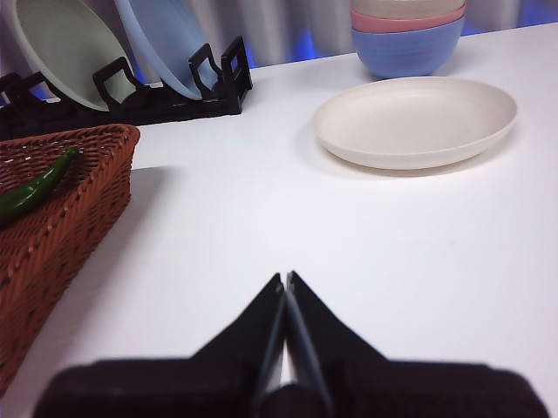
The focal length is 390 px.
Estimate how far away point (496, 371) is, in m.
0.057
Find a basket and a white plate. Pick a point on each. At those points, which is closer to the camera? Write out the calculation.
Basket: pixel (47, 246), depth ≈ 24.6 cm
White plate: pixel (413, 122), depth ≈ 43.7 cm
Comparison: 24.6 < 43.7
Closer: basket
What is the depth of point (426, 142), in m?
0.397
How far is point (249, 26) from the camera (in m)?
0.725
